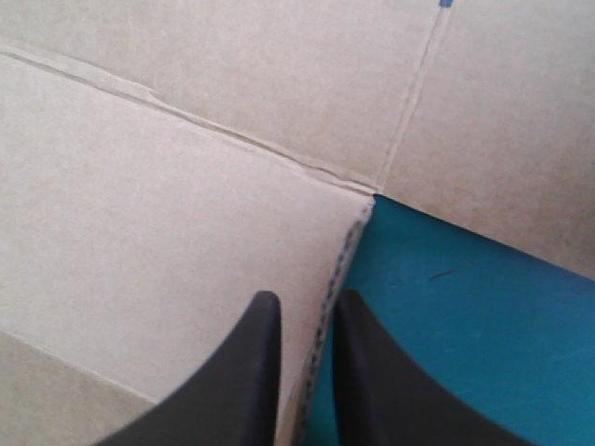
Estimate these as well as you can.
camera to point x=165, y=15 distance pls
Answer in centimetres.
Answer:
15.4 cm.
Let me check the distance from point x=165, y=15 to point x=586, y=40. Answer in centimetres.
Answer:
12.8 cm.
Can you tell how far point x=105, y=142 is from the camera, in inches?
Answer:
6.8 in.
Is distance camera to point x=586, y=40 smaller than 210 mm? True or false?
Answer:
True.
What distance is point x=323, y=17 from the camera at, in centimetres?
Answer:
14.2 cm.
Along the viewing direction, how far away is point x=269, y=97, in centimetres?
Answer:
15.3 cm.
